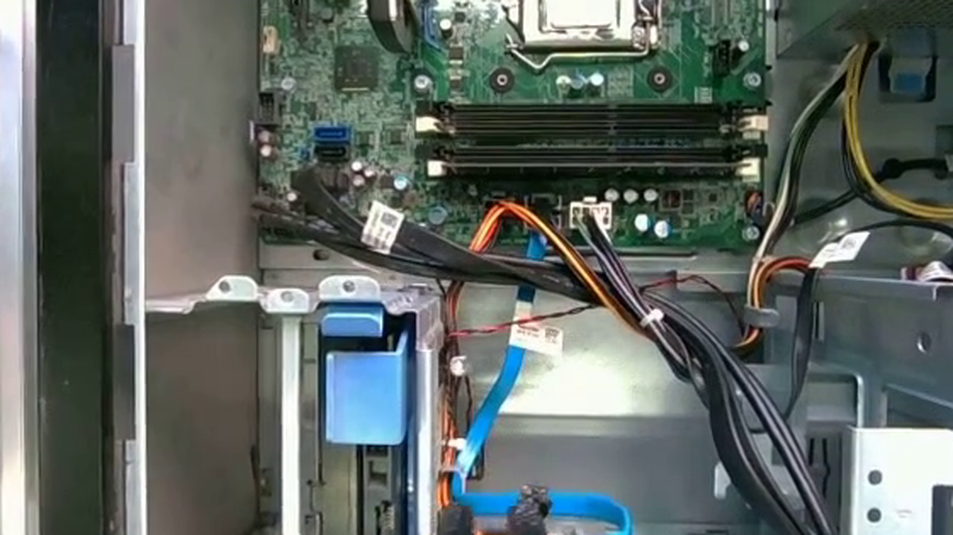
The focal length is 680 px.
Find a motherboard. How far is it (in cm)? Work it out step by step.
Location: (527, 28)
Edges: (261, 49), (765, 53)
Span in pixels = √((765 − 261)² + (53 − 49)²) = 504 px
Real span ≈ 24.0 cm
Distance = focal length × real span / span in pixels = 680 × 24.0 / 504 = 32.4 cm
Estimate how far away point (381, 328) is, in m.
0.187
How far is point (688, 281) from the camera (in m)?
0.326
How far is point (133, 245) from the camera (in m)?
0.182
